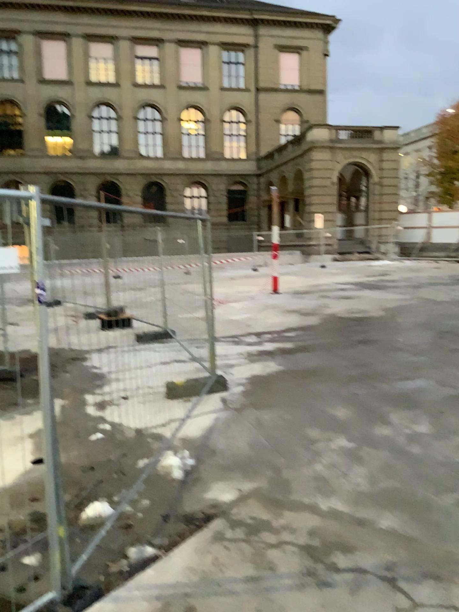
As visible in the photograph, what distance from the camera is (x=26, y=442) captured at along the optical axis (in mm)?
4715

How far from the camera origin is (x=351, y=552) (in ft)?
8.96

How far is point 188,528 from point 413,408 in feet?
8.97

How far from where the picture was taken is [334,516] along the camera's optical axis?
3123 millimetres

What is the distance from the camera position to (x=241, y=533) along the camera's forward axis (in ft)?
9.78

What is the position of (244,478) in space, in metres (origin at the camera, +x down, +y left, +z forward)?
(1.32, -0.11, 3.74)

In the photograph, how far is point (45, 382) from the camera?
87.1 inches

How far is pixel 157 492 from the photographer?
142 inches

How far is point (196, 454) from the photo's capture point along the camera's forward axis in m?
4.21

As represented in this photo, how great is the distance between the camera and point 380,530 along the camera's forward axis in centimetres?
294

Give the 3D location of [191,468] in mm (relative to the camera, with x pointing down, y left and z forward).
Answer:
(1319, 290, 3957)

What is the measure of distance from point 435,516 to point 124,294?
2336 mm

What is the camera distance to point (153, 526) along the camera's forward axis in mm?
3127

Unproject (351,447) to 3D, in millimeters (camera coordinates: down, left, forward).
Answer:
(1203, -1001, 4137)
